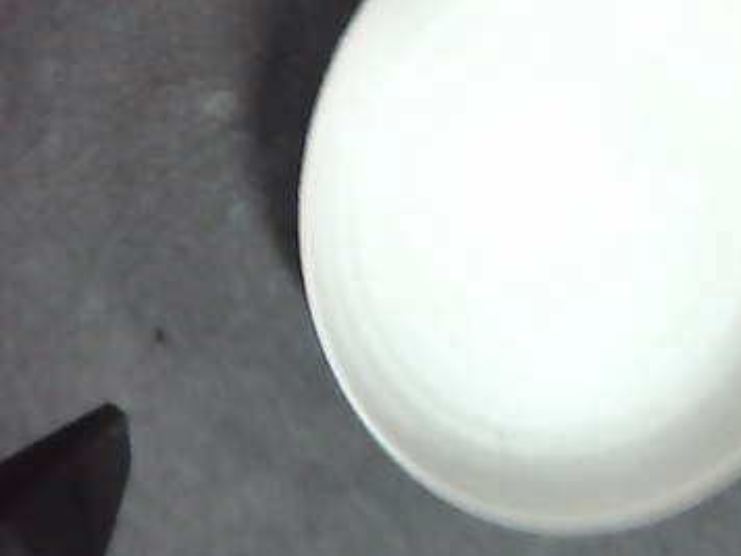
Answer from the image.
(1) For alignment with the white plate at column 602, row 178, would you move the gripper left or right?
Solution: Right.
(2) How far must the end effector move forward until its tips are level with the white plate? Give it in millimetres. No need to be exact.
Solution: 188 mm.
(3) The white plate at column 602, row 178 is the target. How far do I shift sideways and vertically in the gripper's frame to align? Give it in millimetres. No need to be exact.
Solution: 39 mm to the right; 31 mm down.
